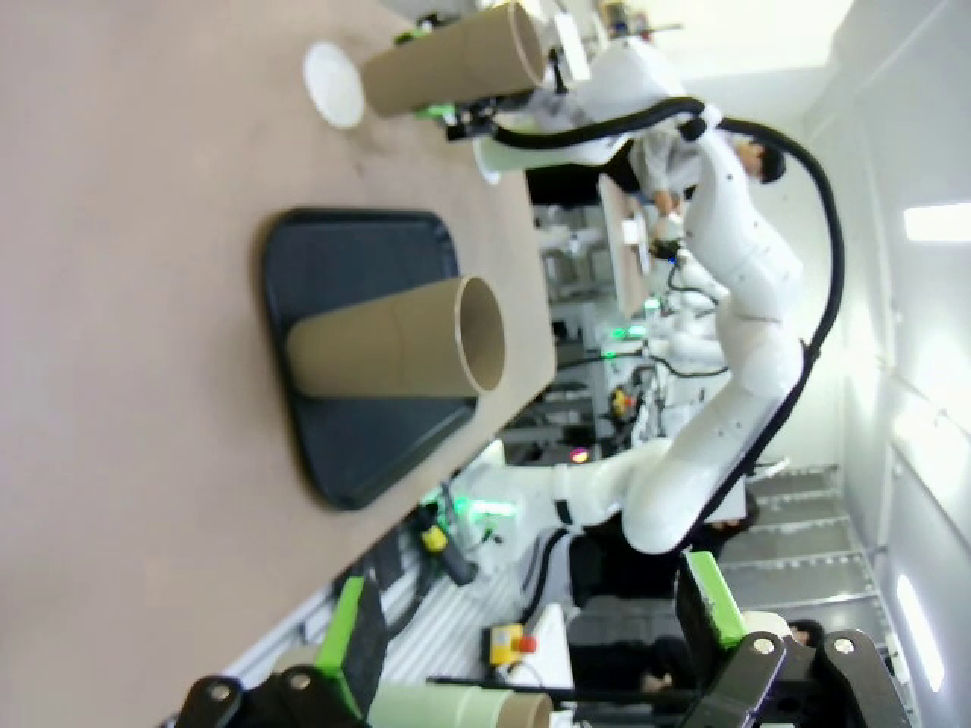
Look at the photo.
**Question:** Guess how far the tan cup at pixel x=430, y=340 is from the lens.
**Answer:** Depth: 351 millimeters.

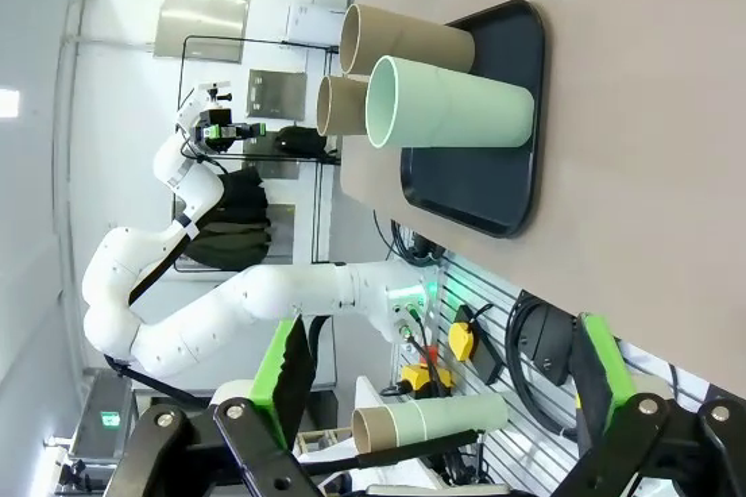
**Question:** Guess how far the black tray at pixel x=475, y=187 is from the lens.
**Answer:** Depth: 601 millimeters.

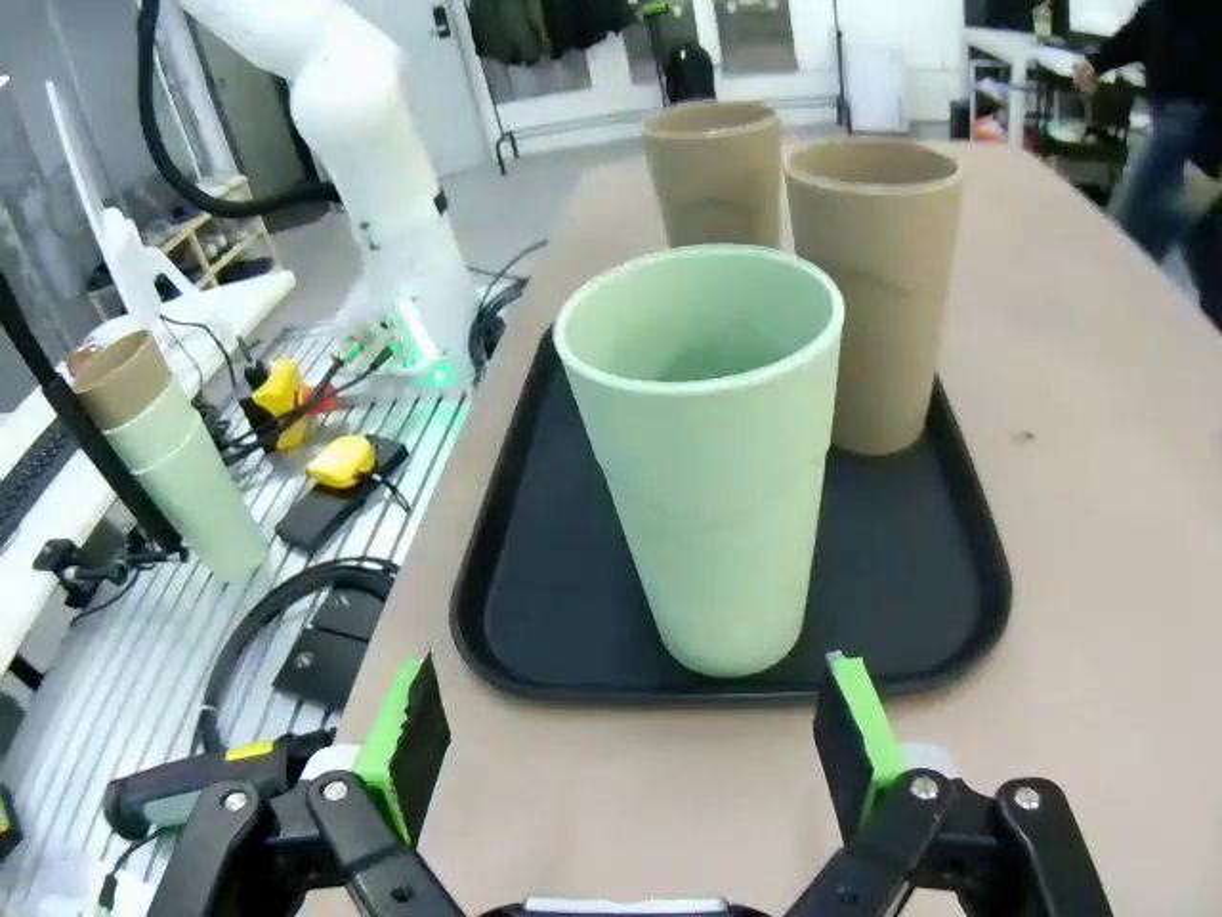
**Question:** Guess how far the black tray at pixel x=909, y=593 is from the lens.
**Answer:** Depth: 295 millimeters.

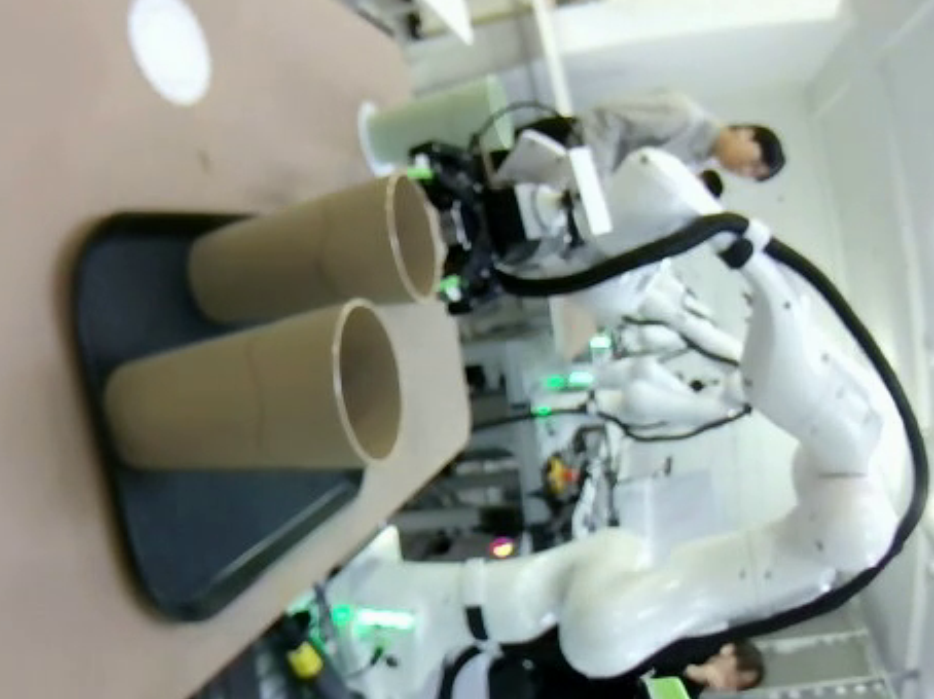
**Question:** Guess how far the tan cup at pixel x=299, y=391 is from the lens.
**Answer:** Depth: 351 millimeters.

